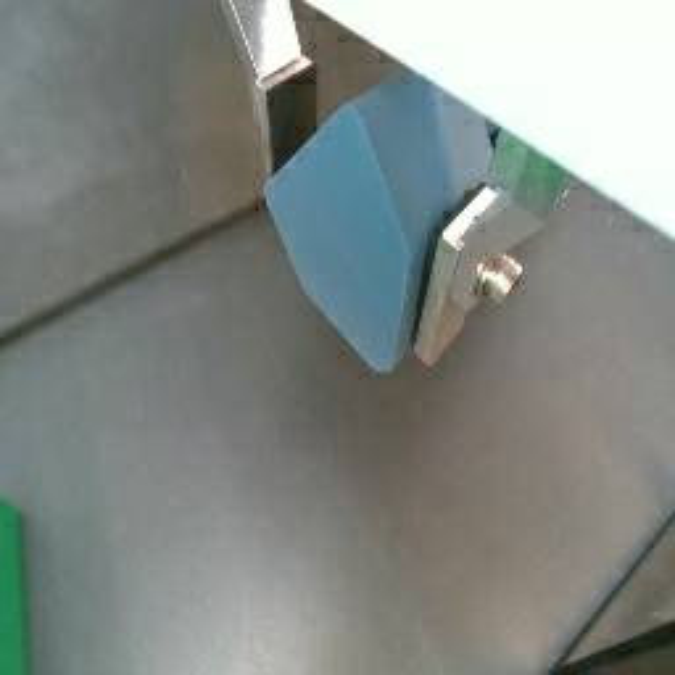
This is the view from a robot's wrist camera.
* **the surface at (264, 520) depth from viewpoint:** 158 mm
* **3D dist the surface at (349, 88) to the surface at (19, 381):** 211 mm
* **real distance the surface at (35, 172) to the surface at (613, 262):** 293 mm
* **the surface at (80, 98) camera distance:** 199 mm
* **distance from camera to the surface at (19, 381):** 191 mm
